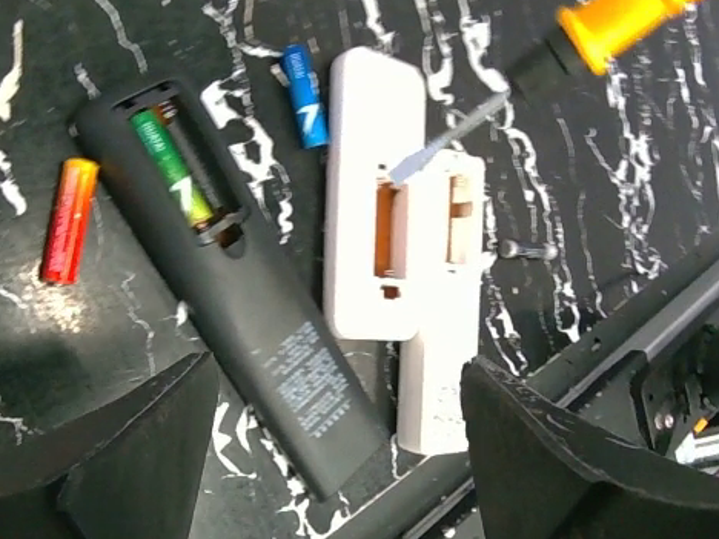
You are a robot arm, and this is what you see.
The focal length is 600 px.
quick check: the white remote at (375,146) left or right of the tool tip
right

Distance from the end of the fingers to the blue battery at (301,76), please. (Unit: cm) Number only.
15.6

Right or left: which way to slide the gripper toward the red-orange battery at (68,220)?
left

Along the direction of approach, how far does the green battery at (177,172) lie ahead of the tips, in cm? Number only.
8.6

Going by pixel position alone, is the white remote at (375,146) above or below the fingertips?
above

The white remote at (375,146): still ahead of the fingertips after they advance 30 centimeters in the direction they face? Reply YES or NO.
NO

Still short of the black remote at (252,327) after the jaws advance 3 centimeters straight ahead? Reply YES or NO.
YES

